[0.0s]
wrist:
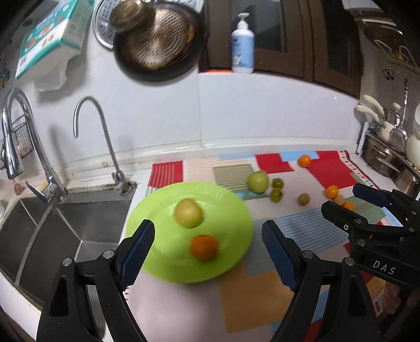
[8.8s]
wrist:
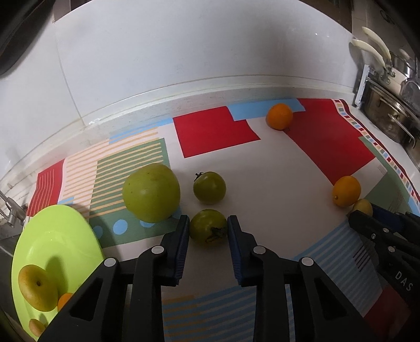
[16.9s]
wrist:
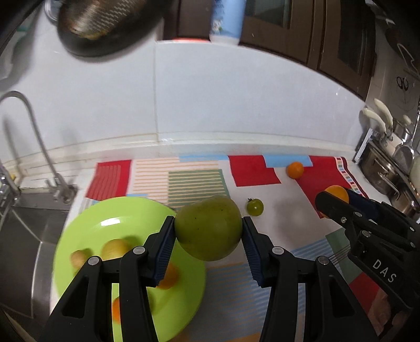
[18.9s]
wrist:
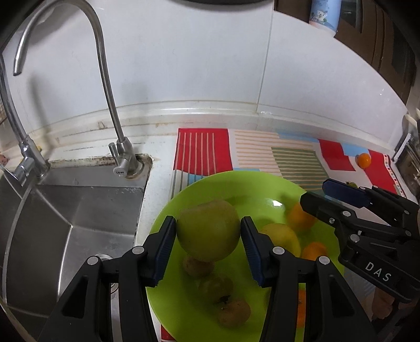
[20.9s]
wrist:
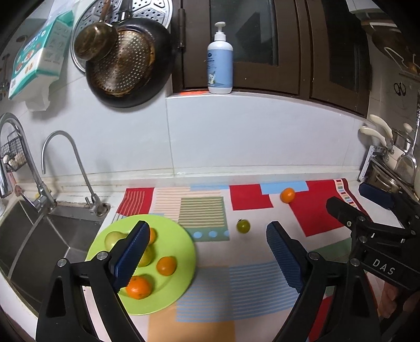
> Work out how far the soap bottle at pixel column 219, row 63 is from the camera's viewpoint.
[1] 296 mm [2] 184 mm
1
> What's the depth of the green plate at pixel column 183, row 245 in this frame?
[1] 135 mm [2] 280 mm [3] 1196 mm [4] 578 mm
2
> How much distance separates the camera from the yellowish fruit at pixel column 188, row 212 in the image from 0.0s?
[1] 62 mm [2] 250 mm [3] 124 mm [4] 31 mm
2
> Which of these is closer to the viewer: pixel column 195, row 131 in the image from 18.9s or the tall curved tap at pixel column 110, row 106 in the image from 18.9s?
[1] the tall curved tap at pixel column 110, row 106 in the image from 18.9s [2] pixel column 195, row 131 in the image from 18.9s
1
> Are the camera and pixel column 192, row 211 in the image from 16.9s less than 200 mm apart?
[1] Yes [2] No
1
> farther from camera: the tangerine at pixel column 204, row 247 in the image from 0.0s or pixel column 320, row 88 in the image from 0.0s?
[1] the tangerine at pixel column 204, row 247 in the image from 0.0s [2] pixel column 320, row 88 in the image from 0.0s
2
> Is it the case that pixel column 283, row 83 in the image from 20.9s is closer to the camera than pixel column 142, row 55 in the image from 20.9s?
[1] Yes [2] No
2
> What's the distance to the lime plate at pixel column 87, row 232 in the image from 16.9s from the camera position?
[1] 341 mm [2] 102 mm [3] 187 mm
3
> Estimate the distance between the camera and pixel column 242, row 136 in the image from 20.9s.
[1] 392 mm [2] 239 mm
1
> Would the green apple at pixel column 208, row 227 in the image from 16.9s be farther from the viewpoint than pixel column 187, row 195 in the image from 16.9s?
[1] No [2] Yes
1
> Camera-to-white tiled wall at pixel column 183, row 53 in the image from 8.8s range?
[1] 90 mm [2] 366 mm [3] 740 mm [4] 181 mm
4
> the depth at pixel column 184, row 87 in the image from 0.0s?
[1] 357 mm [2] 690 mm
1
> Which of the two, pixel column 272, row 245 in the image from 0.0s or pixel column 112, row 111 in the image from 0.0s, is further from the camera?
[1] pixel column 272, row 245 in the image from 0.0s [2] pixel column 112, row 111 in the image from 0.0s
2
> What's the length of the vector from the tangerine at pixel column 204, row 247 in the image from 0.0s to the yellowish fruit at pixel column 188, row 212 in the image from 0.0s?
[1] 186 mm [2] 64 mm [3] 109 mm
2
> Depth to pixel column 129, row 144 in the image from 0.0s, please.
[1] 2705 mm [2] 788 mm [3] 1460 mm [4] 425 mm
4
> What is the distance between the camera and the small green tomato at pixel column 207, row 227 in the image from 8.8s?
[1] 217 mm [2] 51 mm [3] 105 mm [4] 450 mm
3
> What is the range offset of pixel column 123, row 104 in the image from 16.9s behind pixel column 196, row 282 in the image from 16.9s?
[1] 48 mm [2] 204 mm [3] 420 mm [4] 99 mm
4
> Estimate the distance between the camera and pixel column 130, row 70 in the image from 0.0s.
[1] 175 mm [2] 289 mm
2
